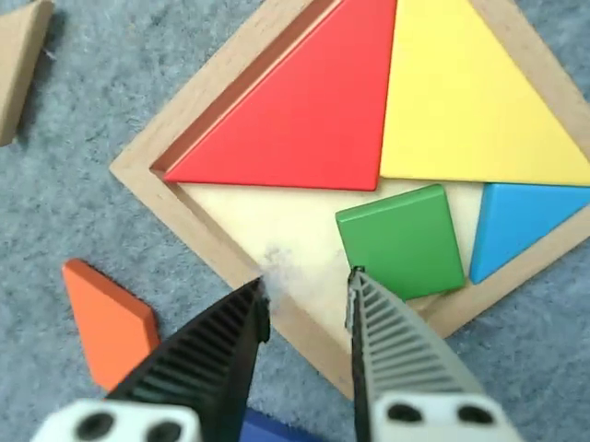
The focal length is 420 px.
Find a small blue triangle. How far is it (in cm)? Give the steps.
Location: (519, 214)
Opposite edges: (493, 183), (536, 241)
Size in the image = sqrt((536 - 493)**2 + (241 - 183)**2) = 72 px
Real size ~ 2.4 cm
Depth = focal length * real size / size in the image = 420 * 2.4 / 72 = 14.0 cm
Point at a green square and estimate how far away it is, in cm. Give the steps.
Location: (400, 235)
Opposite edges: (349, 263), (454, 233)
Size in the image = sqrt((454 - 349)**2 + (263 - 233)**2) = 109 px
Real size ~ 3.5 cm
Depth = focal length * real size / size in the image = 420 * 3.5 / 109 = 13.5 cm
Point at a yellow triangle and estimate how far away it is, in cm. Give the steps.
Location: (467, 119)
Opposite edges: (485, 180), (491, 32)
Size in the image = sqrt((491 - 485)**2 + (180 - 32)**2) = 148 px
Real size ~ 4.2 cm
Depth = focal length * real size / size in the image = 420 * 4.2 / 148 = 11.9 cm
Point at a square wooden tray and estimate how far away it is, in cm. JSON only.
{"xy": [234, 226], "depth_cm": 14.4}
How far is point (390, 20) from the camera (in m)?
0.116
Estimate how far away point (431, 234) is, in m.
0.134
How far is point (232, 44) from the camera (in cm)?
12.1
